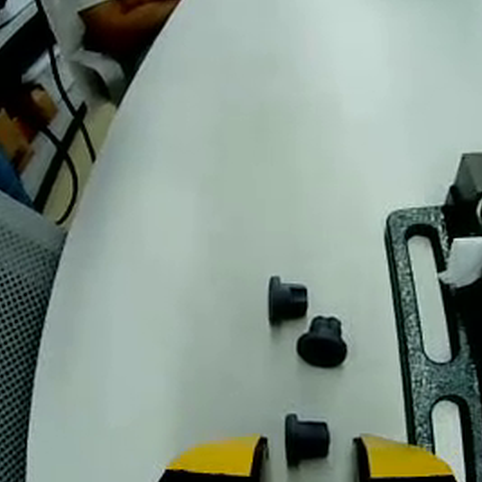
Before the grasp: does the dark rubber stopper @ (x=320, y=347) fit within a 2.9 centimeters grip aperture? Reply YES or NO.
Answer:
YES.
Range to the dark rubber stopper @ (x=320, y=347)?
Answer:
13.3 centimeters.
